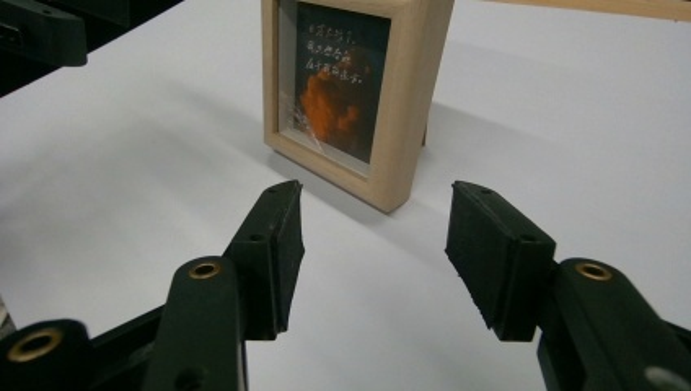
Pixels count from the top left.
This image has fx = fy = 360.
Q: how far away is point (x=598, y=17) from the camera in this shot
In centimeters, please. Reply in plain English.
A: 32.4 centimeters.
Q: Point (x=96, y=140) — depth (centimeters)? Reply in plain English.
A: 33.3 centimeters.
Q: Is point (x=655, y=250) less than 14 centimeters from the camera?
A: No.
